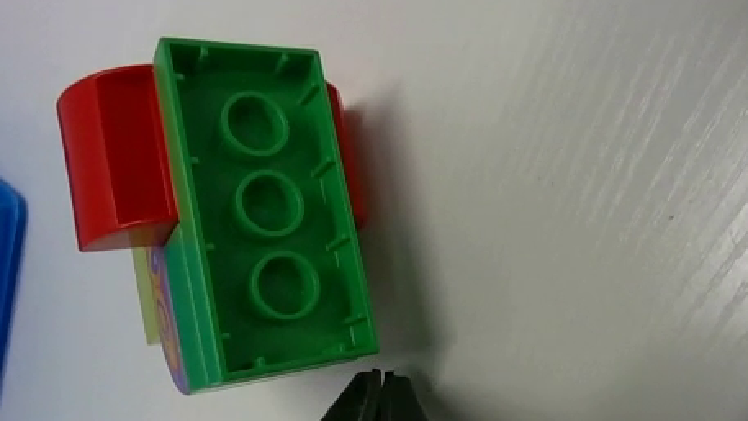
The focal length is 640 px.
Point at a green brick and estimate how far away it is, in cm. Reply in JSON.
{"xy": [269, 290], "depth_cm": 12.4}
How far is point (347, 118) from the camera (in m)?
0.16
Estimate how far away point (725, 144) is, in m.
0.11
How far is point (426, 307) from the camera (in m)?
0.15
